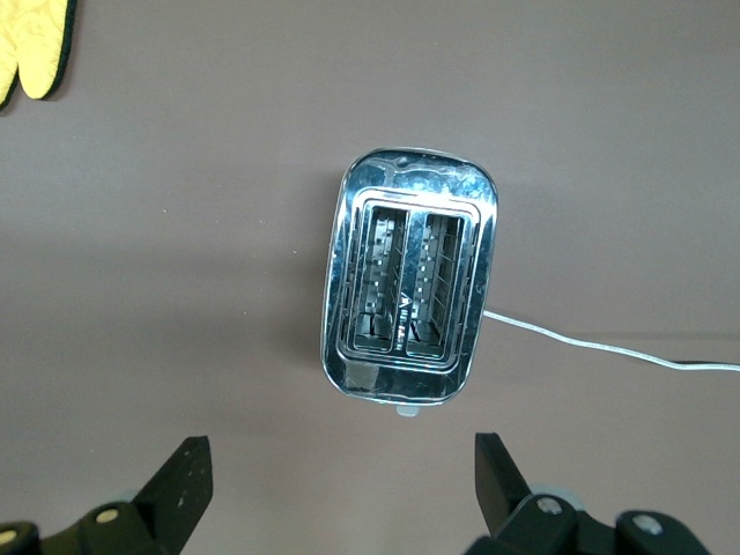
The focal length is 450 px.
Tell me the distance between the camera and pixel (x=501, y=208). Use a full sentence.
Pixel (x=501, y=208) appears at a camera distance of 0.60 metres.

Could you work out the distance between pixel (x=103, y=422) and the toaster @ (x=411, y=290)? Use a full sentence.
The segment joining pixel (x=103, y=422) and the toaster @ (x=411, y=290) has a length of 0.52 metres.

I'd like the distance from the camera to the toaster @ (x=411, y=290). Use a full sentence.
The camera sees the toaster @ (x=411, y=290) at a depth of 0.43 metres.

Pixel (x=176, y=266) is how far from the camera? Use a full sentence.
In this image, the depth of pixel (x=176, y=266) is roughly 0.61 metres.

